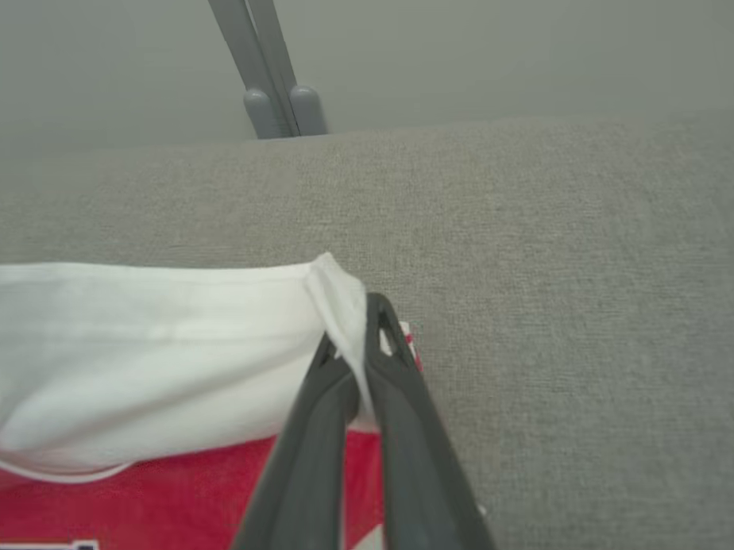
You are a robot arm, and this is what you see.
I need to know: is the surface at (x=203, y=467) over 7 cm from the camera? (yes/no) yes
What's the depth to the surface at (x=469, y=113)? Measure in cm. The camera is 55.0 cm from the surface at (x=469, y=113).
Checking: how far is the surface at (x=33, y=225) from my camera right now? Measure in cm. 24.4 cm from the camera.
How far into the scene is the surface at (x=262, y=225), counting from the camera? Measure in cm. 22.8 cm from the camera.
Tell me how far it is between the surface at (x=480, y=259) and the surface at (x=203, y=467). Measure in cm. Somewhere around 15.7 cm.
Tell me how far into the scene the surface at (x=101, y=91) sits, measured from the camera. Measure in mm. It's roughly 551 mm from the lens.
